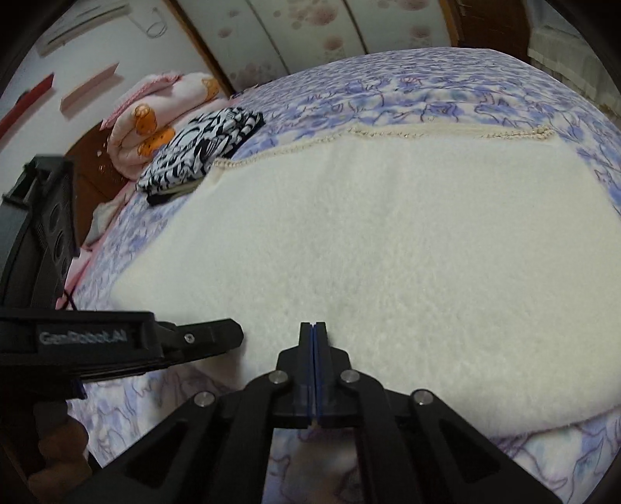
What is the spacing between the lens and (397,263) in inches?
5.93

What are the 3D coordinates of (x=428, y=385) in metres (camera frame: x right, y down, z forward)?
(0.061, 0.061, 0.102)

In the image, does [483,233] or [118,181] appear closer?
[483,233]

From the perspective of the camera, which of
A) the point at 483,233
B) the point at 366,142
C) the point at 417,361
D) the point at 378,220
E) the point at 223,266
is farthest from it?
the point at 366,142

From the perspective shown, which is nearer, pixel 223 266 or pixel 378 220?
pixel 378 220

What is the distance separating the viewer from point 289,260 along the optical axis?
0.19m

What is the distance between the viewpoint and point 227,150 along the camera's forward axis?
0.45m

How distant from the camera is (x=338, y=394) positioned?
0.239 ft

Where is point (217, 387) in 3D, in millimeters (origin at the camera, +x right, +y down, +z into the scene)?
(-76, 98, 164)

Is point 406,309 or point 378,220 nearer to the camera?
point 406,309

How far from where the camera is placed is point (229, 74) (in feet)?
5.58

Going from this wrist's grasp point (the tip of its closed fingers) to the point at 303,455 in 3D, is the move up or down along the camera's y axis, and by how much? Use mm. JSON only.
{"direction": "down", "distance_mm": 83}

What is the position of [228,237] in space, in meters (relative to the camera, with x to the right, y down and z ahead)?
(-0.087, -0.032, 0.238)

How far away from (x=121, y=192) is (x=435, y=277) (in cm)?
153.2

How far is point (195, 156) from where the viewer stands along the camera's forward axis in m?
0.40

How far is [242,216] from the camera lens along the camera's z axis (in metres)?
0.25

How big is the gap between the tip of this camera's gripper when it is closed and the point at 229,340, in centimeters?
5.6

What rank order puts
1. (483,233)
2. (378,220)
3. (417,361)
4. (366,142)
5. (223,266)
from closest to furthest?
(417,361)
(483,233)
(378,220)
(223,266)
(366,142)

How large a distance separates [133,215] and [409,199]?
0.74 m

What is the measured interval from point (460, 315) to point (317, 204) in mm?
152

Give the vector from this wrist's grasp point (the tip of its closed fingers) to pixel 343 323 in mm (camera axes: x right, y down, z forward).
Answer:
(19, -3, 10)

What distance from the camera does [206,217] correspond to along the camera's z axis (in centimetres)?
28.7

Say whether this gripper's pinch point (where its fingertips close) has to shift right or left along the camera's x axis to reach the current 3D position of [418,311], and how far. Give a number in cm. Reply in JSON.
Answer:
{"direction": "right", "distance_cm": 6.1}

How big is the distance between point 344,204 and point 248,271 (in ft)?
0.33

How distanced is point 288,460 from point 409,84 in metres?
0.65

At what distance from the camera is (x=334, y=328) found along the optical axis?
140 millimetres

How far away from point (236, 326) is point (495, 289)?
6.70 inches
